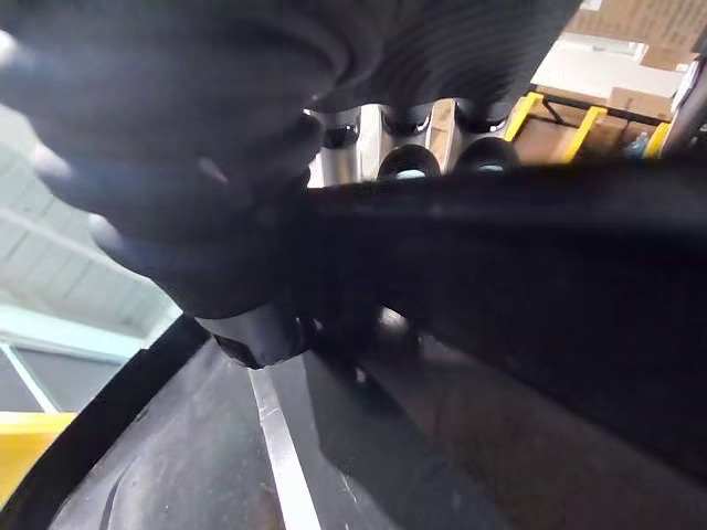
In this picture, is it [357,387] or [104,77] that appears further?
[357,387]

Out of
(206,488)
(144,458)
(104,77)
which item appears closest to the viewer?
(104,77)

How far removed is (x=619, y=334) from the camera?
0.059m

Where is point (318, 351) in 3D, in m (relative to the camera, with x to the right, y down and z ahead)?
(-0.006, 0.018, 0.083)

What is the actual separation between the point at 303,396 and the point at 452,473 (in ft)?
0.120

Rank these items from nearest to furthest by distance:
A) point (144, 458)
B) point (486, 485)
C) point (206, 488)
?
point (486, 485), point (206, 488), point (144, 458)

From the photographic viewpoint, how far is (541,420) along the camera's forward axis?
0.061m

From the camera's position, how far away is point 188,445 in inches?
5.04

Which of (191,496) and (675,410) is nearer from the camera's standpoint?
(675,410)

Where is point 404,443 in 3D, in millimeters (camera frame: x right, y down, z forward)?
(13, 35, 70)

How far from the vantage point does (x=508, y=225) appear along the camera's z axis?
0.052 m

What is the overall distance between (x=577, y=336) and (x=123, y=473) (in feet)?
0.537

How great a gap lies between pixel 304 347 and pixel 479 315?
0.041 m

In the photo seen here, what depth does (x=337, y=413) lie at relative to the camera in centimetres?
7.7

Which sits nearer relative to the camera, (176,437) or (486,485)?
(486,485)

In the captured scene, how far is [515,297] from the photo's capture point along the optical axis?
7.1cm

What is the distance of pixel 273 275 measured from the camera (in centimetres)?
6.2

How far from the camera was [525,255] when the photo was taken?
0.058m

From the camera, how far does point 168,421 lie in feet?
0.481

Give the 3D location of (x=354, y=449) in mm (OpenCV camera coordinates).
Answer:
(2, 38, 74)

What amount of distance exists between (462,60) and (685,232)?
3.9 centimetres

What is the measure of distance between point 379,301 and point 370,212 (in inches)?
1.03
